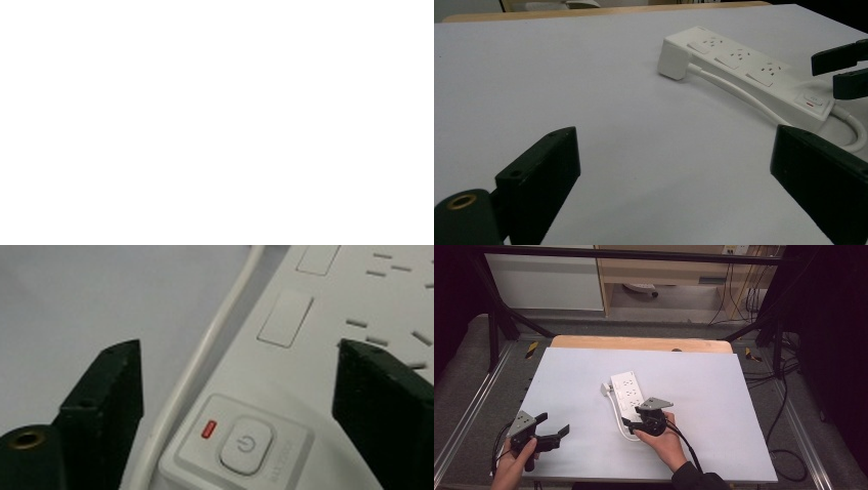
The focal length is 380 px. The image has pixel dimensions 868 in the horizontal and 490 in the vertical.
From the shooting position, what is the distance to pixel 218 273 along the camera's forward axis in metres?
0.21

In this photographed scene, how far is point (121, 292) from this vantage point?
21.8cm

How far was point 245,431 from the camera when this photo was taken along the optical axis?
123mm

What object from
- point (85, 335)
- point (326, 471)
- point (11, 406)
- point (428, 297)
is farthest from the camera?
point (85, 335)

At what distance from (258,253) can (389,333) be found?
0.08 metres

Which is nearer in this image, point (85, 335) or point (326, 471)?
point (326, 471)

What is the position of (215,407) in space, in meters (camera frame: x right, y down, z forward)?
(0.000, 0.014, 0.131)

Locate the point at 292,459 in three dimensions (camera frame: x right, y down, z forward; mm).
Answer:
(23, 28, 117)

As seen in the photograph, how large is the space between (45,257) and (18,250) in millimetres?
30

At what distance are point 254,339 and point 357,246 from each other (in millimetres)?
73

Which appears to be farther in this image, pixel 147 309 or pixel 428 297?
pixel 147 309

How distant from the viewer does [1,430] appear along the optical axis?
170 millimetres

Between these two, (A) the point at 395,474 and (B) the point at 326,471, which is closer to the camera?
(A) the point at 395,474

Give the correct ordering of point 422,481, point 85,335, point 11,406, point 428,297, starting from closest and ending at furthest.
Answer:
point 422,481
point 428,297
point 11,406
point 85,335

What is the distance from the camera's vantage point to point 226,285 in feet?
0.68

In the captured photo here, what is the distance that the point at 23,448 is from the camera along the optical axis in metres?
0.06

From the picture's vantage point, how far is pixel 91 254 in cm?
24.7

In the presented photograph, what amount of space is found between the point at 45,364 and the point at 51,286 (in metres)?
0.07

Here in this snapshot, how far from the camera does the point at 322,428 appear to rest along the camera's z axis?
0.403ft

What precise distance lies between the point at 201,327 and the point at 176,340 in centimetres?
1.5

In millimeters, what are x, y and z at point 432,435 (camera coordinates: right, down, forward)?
(39, 12, 69)

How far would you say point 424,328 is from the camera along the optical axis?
14.0 centimetres
